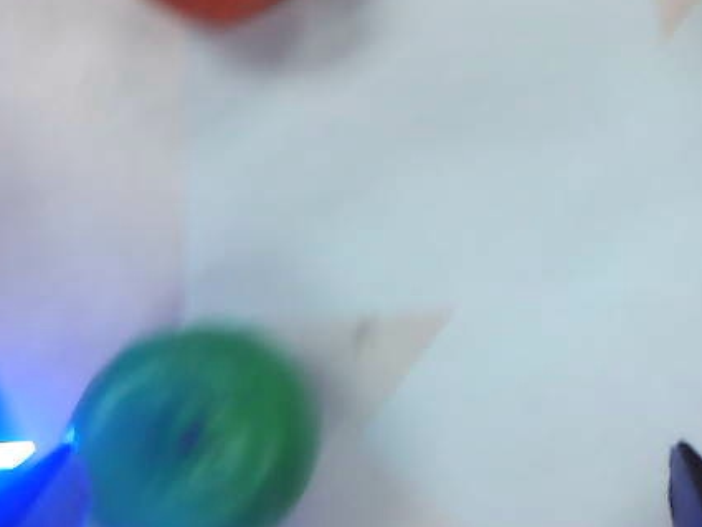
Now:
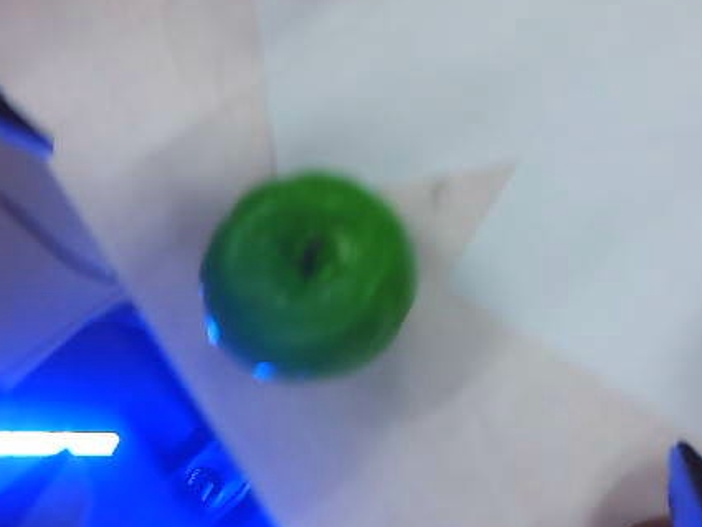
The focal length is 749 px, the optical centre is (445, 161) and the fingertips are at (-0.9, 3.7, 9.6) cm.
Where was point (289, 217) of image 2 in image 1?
[171, 387]
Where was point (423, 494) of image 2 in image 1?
out of view
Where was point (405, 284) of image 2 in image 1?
[301, 464]
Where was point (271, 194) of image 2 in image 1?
[159, 351]
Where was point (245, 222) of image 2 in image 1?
[120, 388]
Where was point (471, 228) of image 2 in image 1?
[394, 379]
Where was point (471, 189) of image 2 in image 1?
[398, 334]
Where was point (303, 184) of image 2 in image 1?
[198, 342]
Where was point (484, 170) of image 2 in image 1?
[417, 314]
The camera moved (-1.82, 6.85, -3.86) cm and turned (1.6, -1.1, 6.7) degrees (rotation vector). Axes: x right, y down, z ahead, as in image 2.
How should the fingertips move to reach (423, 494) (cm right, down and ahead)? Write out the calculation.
In image 1: out of view, so can't triangulate
Depth: about 30.2 cm
Right of the camera = (x - centre x) * depth / focal length = (423 - 445) * 30.2 / 749 = -0.9 cm
Down from the camera = (y - centre y) * depth / focal length = (494 - 161) * 30.2 / 749 = 13.4 cm
From the fingertips = (right, down, depth) - fingertips = (-0.9, 13.4, 30.2) - (-0.9, 3.7, 9.6) = (0.0, 9.7, 20.6) cm
Between the fingers? no
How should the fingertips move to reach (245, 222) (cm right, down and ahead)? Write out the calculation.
In image 1: (120, 388)
Lens distortion: small
Corrected for the turn = (120, 388) rotated by (-1.6, 1.1, -6.7) degrees = (164, 445)
Disparity in y = 445 - 222 = 223 px
Pixels from centre = 445 - 161 = 284 px
Depth = (focal length * move down - pixels from centre * move ahead) / disparity = (749 * 6.85 - 284 * (-3.86)) / 223 = (5130.65 - (-1096.24)) / 223 = 6226.89 / 223 = 27.9 cm
Right of the camera = (x - centre x) * depth / focal length = (245 - 445) * 27.9 / 749 = -7.4 cm
Down from the camera = (y - centre y) * depth / focal length = (222 - 161) * 27.9 / 749 = 2.3 cm
From the fingertips = (right, down, depth) - fingertips = (-7.4, 2.3, 27.9) - (-0.9, 3.7, 9.6) = (-6.5, -1.4, 18.3) cm
Between the fingers? no
